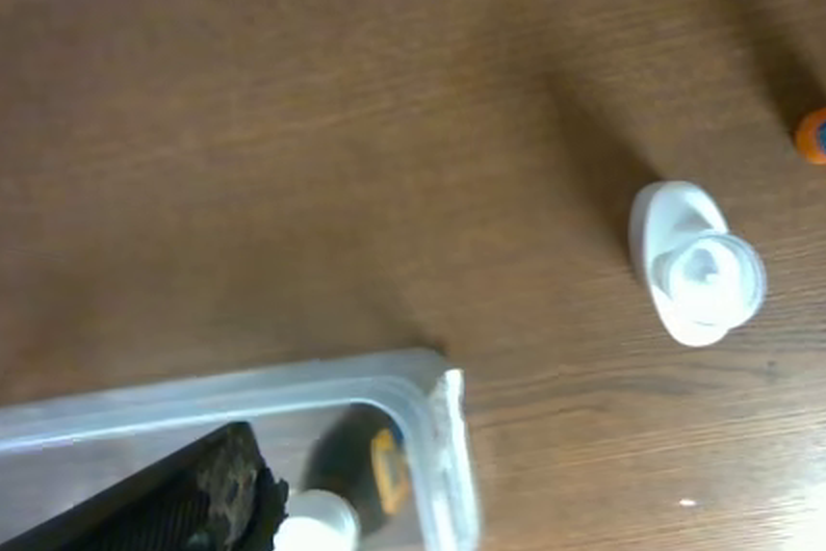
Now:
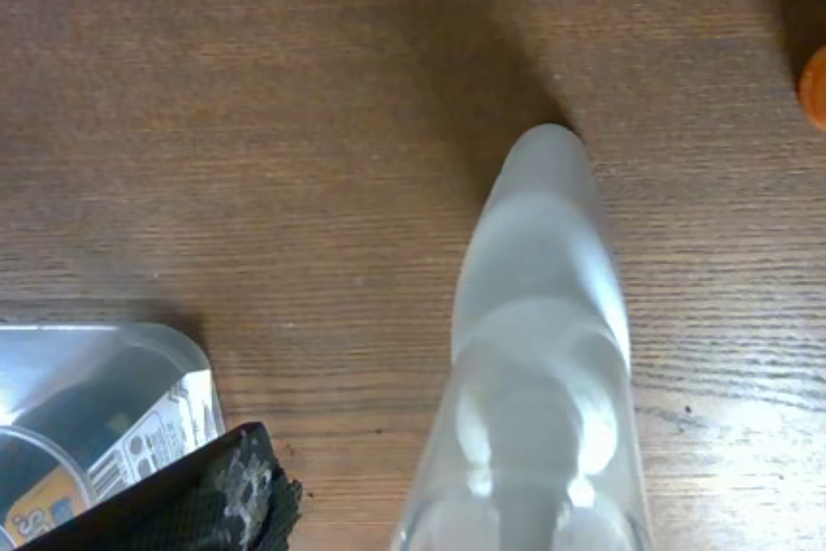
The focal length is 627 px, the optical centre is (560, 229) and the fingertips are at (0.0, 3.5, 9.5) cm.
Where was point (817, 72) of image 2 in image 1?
[804, 131]
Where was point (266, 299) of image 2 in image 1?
[488, 323]
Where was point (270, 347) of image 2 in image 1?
[490, 356]
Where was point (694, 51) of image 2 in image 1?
[730, 132]
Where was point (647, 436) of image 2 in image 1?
[747, 389]
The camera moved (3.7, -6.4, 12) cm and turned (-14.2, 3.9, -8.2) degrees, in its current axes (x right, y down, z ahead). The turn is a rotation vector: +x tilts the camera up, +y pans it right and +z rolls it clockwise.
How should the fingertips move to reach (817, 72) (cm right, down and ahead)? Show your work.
Same point in image 1: (804, 131)
Lens distortion: small
Without the rotation = (804, 131) rotated by (14.2, -3.9, 8.2) degrees = (793, 3)
Shift in y = 3 − 72 = -69 px
Pixels from centre = 3 − 229 = -226 px
Depth = (focal length × move down − pixels from centre × move ahead) / shift = (627 × (-6.4) − (-226) × 12) / (-69) = (-4012.8 − (-2712)) / (-69) = -1300.8 / (-69) = 18.9 cm
Right of the camera = (x − centre x) × depth / focal length = (817 − 560) × 18.9 / 627 = 7.7 cm
Down from the camera = (y − centre y) × depth / focal length = (72 − 229) × 18.9 / 627 = -4.7 cm
From the fingertips = (right, down, depth) − fingertips = (7.7, -4.7, 18.9) − (0.0, 3.5, 9.5) = (7.7, -8.2, 9.4) cm
Between the fingers? no
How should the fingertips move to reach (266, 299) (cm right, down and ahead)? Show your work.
Same point in image 1: (488, 323)
Lens distortion: small
Without the rotation = (488, 323) rotated by (14.2, -3.9, 8.2) degrees = (443, 153)
Shift in x = 443 − 266 = 177 px
Pixels from centre = 443 − 560 = -117 px
Depth = (focal length × move right − pixels from centre × move ahead) / shift = (627 × 3.7 − (-117) × 12) / 177 = (2319.9 − (-1404)) / 177 = 3723.9 / 177 = 21.0 cm
Right of the camera = (x − centre x) × depth / focal length = (266 − 560) × 21.0 / 627 = -9.8 cm
Down from the camera = (y − centre y) × depth / focal length = (299 − 229) × 21.0 / 627 = 2.3 cm
From the fingertips = (right, down, depth) − fingertips = (-9.8, 2.3, 21.0) − (0.0, 3.5, 9.5) = (-9.8, -1.2, 11.5) cm
Between the fingers? no
